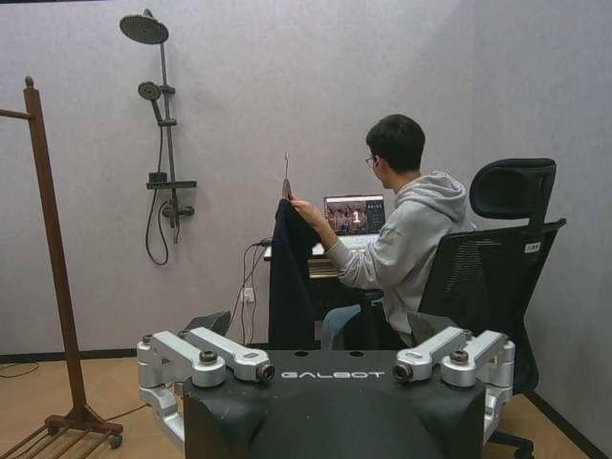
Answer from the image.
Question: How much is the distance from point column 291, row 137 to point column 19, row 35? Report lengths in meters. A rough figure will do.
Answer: Roughly 1.69 meters in a straight line.

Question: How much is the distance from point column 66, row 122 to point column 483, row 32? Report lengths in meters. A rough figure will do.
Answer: Roughly 2.48 meters in a straight line.

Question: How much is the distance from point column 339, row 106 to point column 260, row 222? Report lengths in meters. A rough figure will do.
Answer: Roughly 0.85 meters in a straight line.

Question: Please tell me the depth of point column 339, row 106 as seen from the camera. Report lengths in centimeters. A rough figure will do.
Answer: About 224 centimeters.

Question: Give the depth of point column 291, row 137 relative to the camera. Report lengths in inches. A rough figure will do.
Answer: The depth is 89 inches.

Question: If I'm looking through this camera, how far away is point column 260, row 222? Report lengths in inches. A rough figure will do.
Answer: Close to 92 inches.

